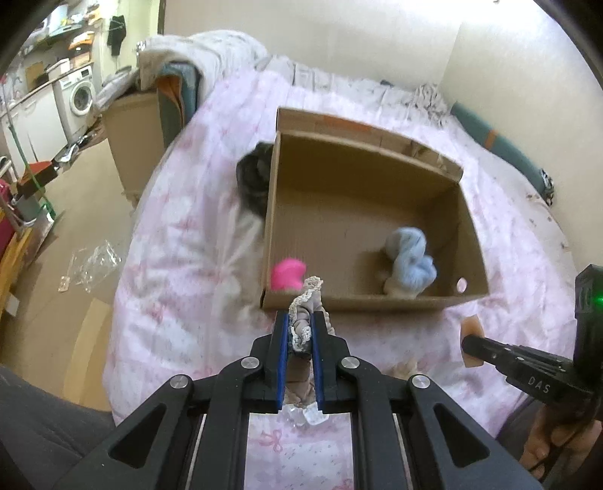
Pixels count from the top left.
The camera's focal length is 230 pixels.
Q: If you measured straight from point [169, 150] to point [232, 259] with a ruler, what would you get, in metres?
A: 0.314
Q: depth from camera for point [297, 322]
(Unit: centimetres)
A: 11.0
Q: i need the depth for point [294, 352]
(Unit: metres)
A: 0.103
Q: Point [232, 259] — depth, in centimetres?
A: 28.9
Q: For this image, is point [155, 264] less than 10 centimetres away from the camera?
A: No.
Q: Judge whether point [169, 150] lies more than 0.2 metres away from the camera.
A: Yes.
